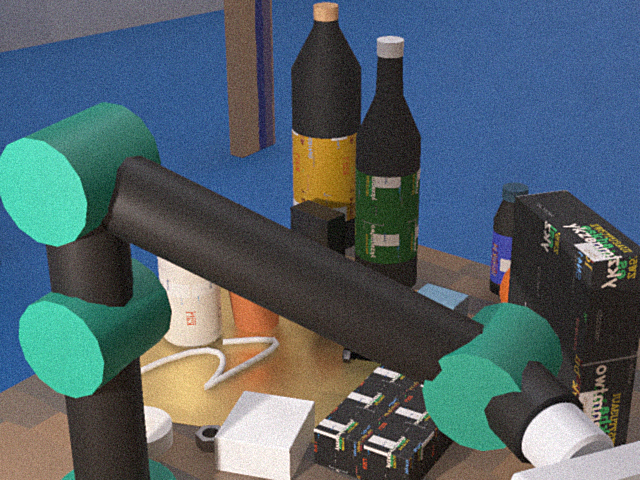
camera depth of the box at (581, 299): 99.0 centimeters
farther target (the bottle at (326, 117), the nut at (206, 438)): the bottle
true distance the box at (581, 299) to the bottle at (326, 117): 49.5 centimeters
